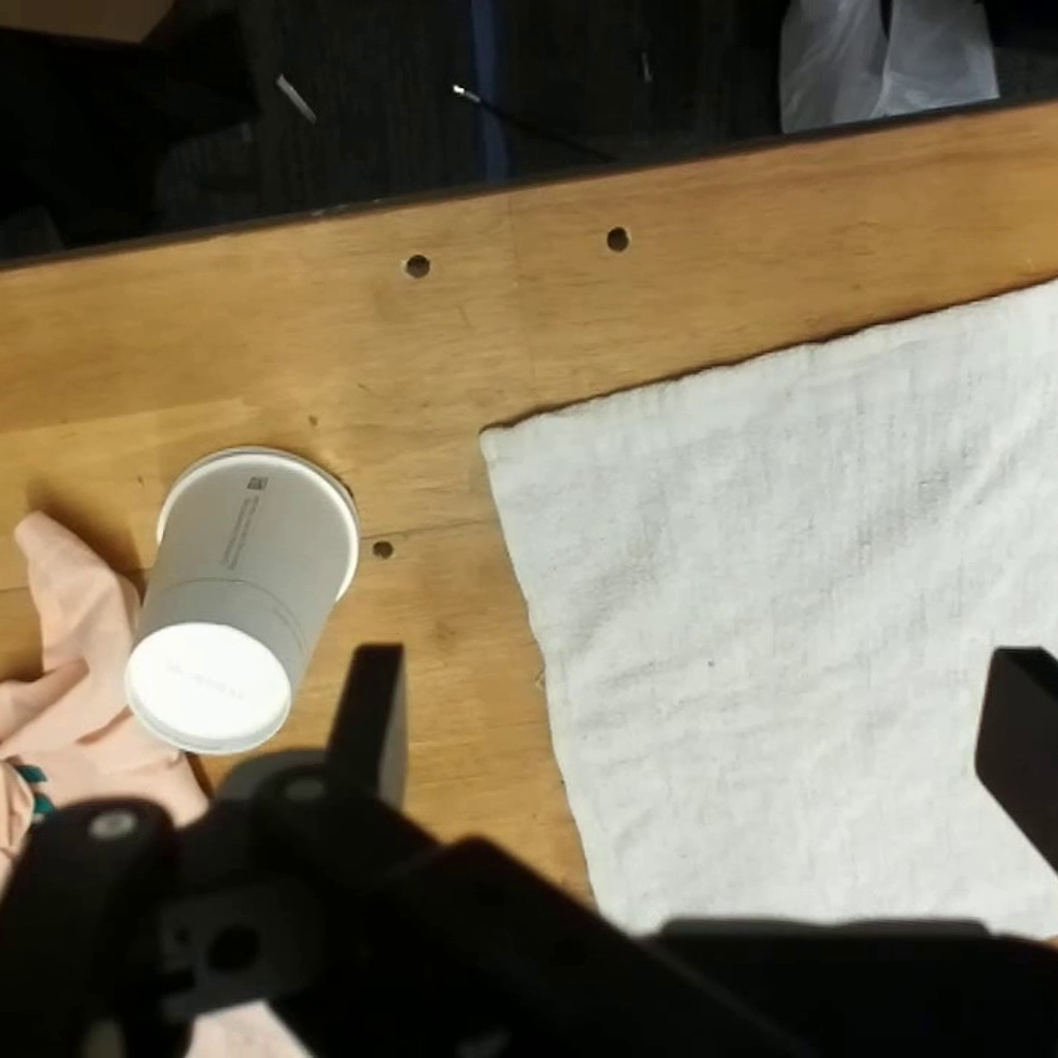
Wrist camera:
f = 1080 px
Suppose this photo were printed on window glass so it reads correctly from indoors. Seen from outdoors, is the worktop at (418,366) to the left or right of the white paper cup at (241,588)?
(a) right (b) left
(b) left
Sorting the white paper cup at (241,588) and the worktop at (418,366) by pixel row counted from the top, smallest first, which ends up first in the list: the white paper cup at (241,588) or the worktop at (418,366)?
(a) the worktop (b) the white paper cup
(a) the worktop
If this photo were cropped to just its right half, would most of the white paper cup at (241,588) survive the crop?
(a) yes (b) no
(b) no
